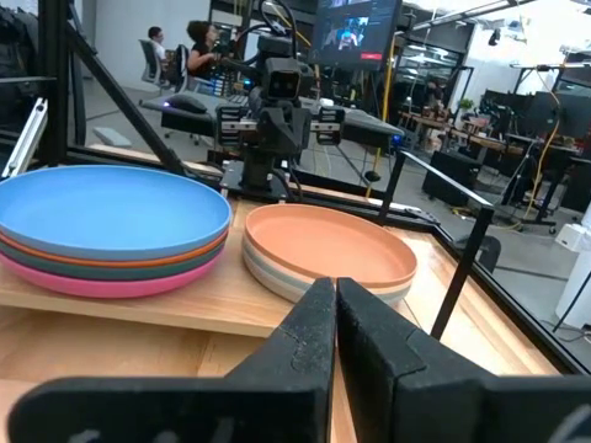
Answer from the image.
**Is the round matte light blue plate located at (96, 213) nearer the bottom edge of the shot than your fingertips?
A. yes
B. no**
B. no

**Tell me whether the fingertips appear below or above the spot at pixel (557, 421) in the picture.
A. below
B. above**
B. above

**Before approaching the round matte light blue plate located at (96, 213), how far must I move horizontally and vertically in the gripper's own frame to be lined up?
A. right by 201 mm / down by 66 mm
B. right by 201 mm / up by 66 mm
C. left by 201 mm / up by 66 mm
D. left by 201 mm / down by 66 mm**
D. left by 201 mm / down by 66 mm

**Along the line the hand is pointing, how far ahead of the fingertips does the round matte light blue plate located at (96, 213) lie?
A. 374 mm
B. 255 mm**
B. 255 mm

